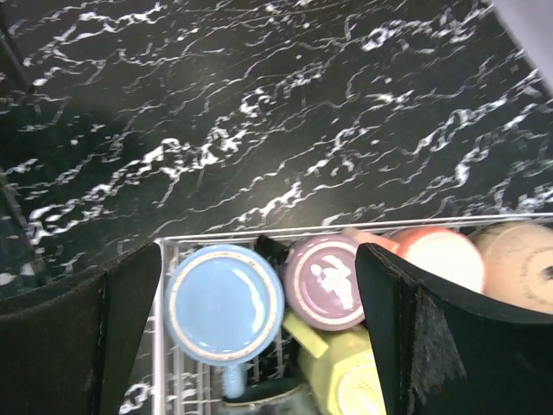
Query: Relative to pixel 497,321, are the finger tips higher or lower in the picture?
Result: The finger tips are higher in the picture.
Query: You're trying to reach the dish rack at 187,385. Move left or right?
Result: To line up with the dish rack at 187,385, the gripper must shift left.
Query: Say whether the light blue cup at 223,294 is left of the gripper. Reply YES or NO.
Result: YES
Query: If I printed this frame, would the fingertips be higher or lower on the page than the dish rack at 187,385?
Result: The fingertips are higher in the frame.
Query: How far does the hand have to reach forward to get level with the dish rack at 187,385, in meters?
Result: The dish rack at 187,385 lies ahead of the gripper tips, along the gripper axis, by 0.015 meters.
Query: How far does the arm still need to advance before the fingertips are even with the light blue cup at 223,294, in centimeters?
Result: The approach-axis offset between the TCP and the light blue cup at 223,294 is 4.7 centimeters.
